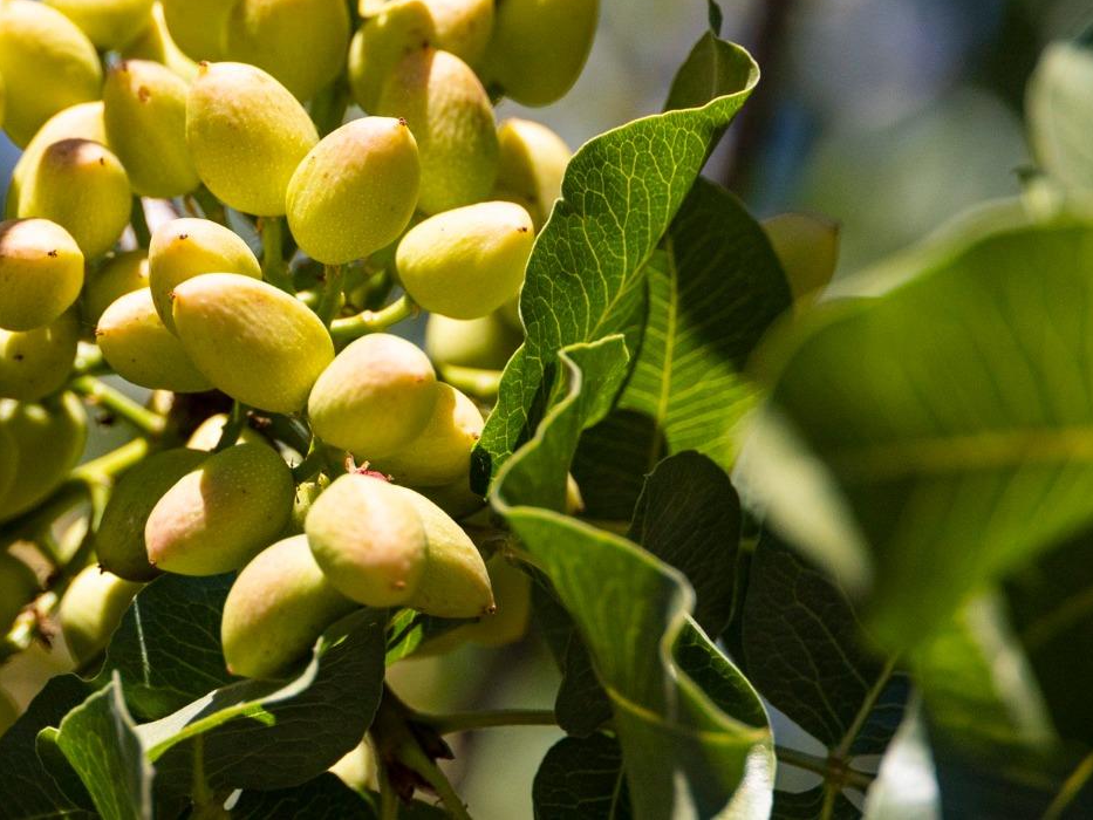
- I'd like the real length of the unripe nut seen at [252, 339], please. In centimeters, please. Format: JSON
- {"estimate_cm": 2.1}
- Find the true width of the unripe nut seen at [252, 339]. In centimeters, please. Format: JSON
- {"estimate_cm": 1.4}
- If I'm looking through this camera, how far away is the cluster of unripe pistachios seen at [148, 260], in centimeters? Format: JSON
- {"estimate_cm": 32.4}
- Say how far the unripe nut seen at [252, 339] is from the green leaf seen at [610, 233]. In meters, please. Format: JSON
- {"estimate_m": 0.049}
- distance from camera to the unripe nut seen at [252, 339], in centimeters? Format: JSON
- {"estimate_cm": 29.8}
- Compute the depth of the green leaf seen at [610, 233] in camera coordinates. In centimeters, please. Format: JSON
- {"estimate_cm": 30.9}
